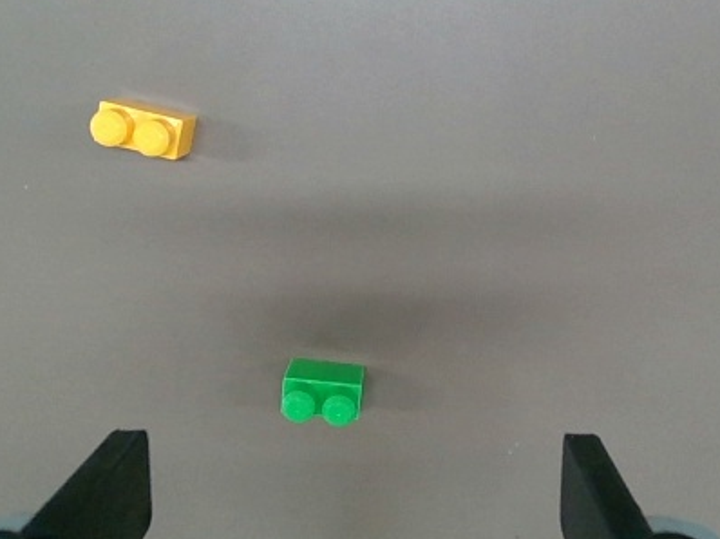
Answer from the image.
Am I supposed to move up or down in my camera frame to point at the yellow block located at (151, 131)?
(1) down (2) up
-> (2) up
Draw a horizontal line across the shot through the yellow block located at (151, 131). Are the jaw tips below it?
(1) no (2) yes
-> (2) yes
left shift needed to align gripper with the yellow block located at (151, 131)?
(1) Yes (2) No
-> (1) Yes
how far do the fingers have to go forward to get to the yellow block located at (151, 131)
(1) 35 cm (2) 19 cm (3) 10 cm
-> (1) 35 cm
